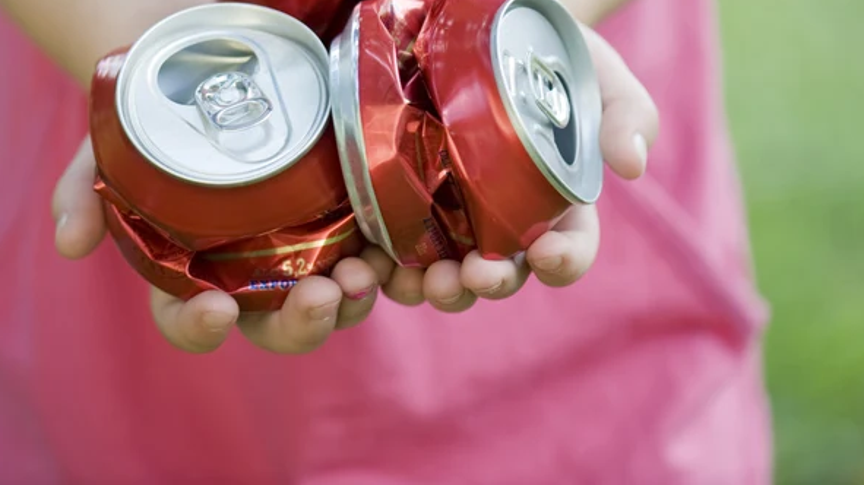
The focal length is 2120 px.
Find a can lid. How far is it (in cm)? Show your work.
Pixel: (354, 133)
Edges: (354, 8), (389, 256)
Size in the image = sqrt((389 - 354)^2 + (256 - 8)^2) = 250 px
Physical size ≈ 5.9 cm
Distance = focal length * physical size / size in the image = 2120 * 5.9 / 250 = 50.0 cm
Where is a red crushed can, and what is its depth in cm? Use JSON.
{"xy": [465, 120], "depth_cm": 50.0}
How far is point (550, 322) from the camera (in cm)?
65.0
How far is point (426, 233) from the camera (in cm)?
50.8
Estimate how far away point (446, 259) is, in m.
0.52
